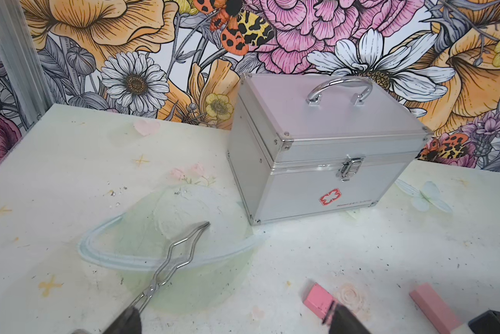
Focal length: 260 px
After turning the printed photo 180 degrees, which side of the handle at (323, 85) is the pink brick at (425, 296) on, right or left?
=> left
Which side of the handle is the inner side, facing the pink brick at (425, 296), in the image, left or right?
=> right
